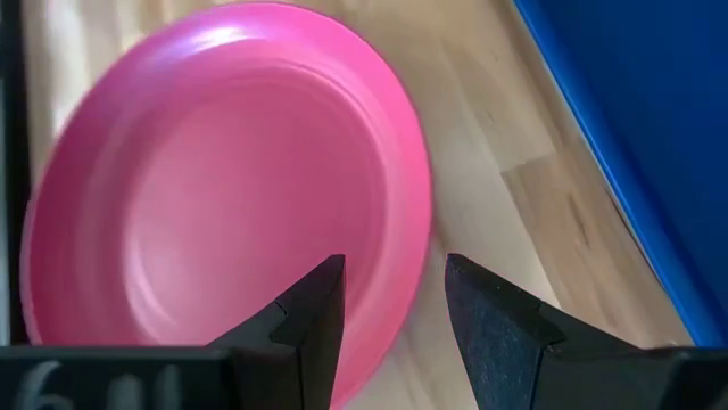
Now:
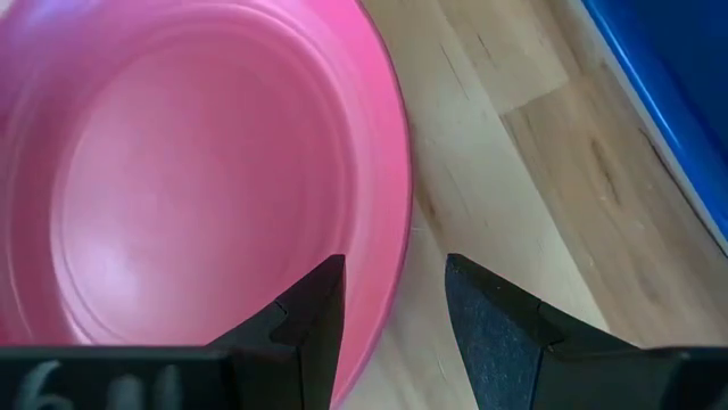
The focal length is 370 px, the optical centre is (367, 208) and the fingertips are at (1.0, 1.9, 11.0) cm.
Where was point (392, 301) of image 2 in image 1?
[411, 310]
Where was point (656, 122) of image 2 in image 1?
[612, 186]
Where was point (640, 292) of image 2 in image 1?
[603, 317]
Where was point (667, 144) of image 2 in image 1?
[618, 200]
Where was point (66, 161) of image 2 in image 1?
[145, 176]
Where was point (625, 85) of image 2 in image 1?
[594, 158]
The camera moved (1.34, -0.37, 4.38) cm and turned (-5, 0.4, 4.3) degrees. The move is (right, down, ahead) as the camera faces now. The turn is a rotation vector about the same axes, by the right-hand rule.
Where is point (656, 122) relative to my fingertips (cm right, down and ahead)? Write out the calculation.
Same point in image 1: (612, 186)
Lens distortion: small
With the camera's turn undone = (612, 186) rotated by (5, -0.4, -4.3) degrees = (607, 135)
Parallax in x = 607 − 656 = -49 px
Pixels from centre = 607 − 367 = 240 px
Depth = (focal length × move right − pixels from centre × move ahead) / parallax = (370 × 1.34 − 240 × 4.38) / (-49) = (495.8 − 1051.2) / (-49) = -555.4 / (-49) = 11.3 cm
Right of the camera ≈ 9.0 cm
Down from the camera ≈ -2.7 cm
Offset = (right, down, depth) − fingertips = (9.0, -2.7, 11.3) − (1.0, 1.9, 11.0) = (8.0, -4.6, 0.3) cm
Is that point where the fingertips would close? no
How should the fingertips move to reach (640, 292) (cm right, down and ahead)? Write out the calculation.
Same point in image 1: (603, 317)
Lens distortion: small
With the camera's turn undone = (603, 317) rotated by (5, -0.4, -4.3) degrees = (601, 265)
Parallax in x = 601 − 640 = -39 px
Pixels from centre = 601 − 367 = 234 px
Depth = (focal length × move right − pixels from centre × move ahead) / parallax = (370 × 1.34 − 234 × 4.38) / (-39) = (495.8 − 1024.92) / (-39) = -529.12 / (-39) = 13.6 cm
Right of the camera ≈ 10.3 cm
Down from the camera ≈ 3.1 cm
Offset = (right, down, depth) − fingertips = (10.3, 3.1, 13.6) − (1.0, 1.9, 11.0) = (9.3, 1.2, 2.6) cm
Is that point where the fingertips would close? no
